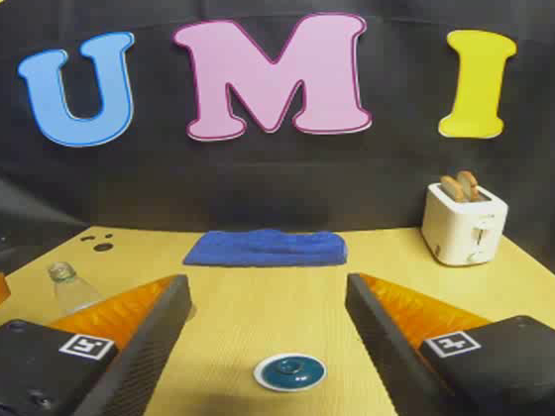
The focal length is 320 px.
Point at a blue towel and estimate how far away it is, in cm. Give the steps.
Location: (258, 249)
Edge pixels: (192, 248), (346, 248)
Apparent size = 346 - 192 = 154 px
Real size: about 37.3 cm
Distance from the camera = focal length * real size / apparent size = 320 * 37.3 / 154 = 77.5 cm
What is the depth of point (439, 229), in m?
0.623
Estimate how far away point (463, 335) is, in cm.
7.0
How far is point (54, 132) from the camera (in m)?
0.698
